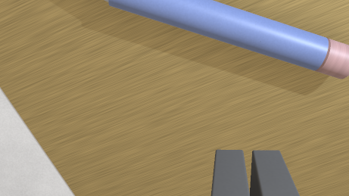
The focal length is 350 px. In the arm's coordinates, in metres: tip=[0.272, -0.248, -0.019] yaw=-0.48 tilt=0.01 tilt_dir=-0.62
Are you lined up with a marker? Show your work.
Marker: at (209, 18)
Where the gripper would land: (232, 88)
Gap right in the image ≈ -0.010 m
Gap up in the image ≈ 0.035 m
Image right, in the arm's axes = (cos(yaw), sin(yaw)) = (cos(-0.48), sin(-0.48)) = (0.887, -0.462)
Image up, in the arm's axes = (-sin(yaw), cos(yaw)) = (0.462, 0.887)
Move = gap right × image right + gap up × image up = -0.010 × (0.887, -0.462) + 0.035 × (0.462, 0.887) = (0.007, 0.036) m
Target = tip + move = (0.272, -0.248) + (0.007, 0.036) = (0.279, -0.212) m
Length of the move = √(0.007² + 0.036²) = 0.037 m
Lined up (within 0.02 m)? 0.037 ≥ 0.02, so no
